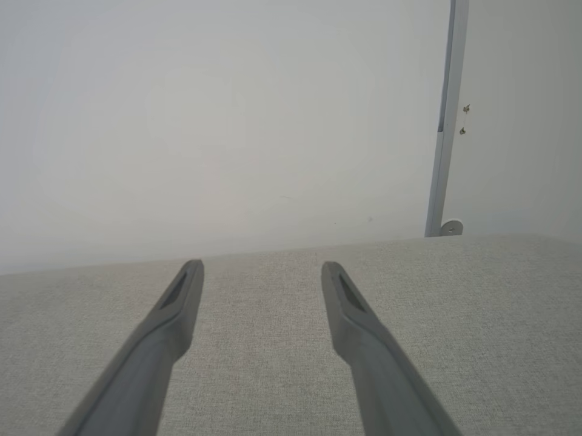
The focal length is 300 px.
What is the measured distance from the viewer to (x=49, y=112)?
0.460 meters

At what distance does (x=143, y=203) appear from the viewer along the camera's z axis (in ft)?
1.764

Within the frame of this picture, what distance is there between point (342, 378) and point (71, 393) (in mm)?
242

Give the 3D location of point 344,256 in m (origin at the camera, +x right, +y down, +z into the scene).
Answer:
(0.072, 0.053, 0.414)

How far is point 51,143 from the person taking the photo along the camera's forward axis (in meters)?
0.481

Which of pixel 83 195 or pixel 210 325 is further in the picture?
pixel 83 195

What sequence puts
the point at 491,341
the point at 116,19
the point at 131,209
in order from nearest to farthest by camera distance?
the point at 491,341, the point at 116,19, the point at 131,209

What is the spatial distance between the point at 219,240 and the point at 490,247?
43.1 cm

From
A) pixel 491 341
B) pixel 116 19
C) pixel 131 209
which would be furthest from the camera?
pixel 131 209

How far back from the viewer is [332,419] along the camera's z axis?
8.09 inches

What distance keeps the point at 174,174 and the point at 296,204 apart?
0.746 feet

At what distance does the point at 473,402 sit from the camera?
0.210 meters

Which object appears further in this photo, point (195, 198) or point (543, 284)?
point (195, 198)

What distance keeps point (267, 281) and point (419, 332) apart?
179 mm

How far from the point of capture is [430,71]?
484 mm

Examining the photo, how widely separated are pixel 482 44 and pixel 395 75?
5.14 inches

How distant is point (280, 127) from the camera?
50.3 cm

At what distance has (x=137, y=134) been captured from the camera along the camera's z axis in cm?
48.8

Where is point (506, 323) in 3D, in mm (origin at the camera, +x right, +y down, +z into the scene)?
(189, 93, 272)

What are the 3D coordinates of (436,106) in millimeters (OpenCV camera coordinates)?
(228, -174, 508)

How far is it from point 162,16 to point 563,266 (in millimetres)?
586

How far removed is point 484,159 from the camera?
0.556 metres
